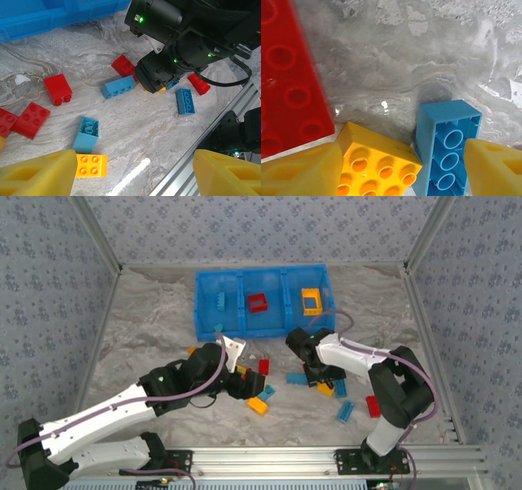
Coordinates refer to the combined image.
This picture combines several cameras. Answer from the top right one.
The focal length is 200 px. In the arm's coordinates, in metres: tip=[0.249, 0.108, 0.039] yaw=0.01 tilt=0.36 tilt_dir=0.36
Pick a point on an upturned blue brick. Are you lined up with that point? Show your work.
Upturned blue brick: at (446, 151)
Where the gripper would land: (386, 119)
Offset right in the picture ≈ 0.028 m
Offset up in the picture ≈ -0.014 m
Picture right, in the arm's axes = (cos(yaw), sin(yaw)) = (cos(0.01), sin(0.01)) = (1.000, 0.010)
Picture up, in the arm's axes = (-sin(yaw), cos(yaw)) = (-0.010, 1.000)
Move = offset right × picture right + offset up × picture up = 0.028 × (1.000, 0.010) + (-0.014) × (-0.010, 1.000) = (0.028, -0.014) m
Target = tip + move = (0.249, 0.108) + (0.028, -0.014) = (0.277, 0.094) m
Distance to move = √(0.028² + (-0.014)²) = 0.031 m
Lined up (within 0.02 m)? 0.031 ≥ 0.02, so no
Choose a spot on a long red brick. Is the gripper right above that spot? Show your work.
Long red brick: at (279, 68)
Where the gripper would land: (386, 119)
Offset right in the picture ≈ -0.045 m
Offset up in the picture ≈ 0.043 m
Picture right, in the arm's axes = (cos(yaw), sin(yaw)) = (cos(0.01), sin(0.01)) = (1.000, 0.010)
Picture up, in the arm's axes = (-sin(yaw), cos(yaw)) = (-0.010, 1.000)
Move = offset right × picture right + offset up × picture up = -0.045 × (1.000, 0.010) + 0.043 × (-0.010, 1.000) = (-0.045, 0.043) m
Target = tip + move = (0.249, 0.108) + (-0.045, 0.043) = (0.204, 0.151) m
Distance to move = √((-0.045)² + 0.043²) = 0.062 m
Lined up (within 0.02 m)? 0.062 ≥ 0.02, so no
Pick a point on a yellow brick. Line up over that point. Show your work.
Yellow brick: at (379, 166)
Where the gripper would land: (386, 119)
Offset right in the picture ≈ -0.010 m
Offset up in the picture ≈ -0.016 m
Picture right, in the arm's axes = (cos(yaw), sin(yaw)) = (cos(0.01), sin(0.01)) = (1.000, 0.010)
Picture up, in the arm's axes = (-sin(yaw), cos(yaw)) = (-0.010, 1.000)
Move = offset right × picture right + offset up × picture up = -0.010 × (1.000, 0.010) + (-0.016) × (-0.010, 1.000) = (-0.010, -0.016) m
Target = tip + move = (0.249, 0.108) + (-0.010, -0.016) = (0.239, 0.092) m
Distance to move = √((-0.010)² + (-0.016)²) = 0.019 m
Lined up already (within 0.02 m)? 0.019 < 0.02, so yes
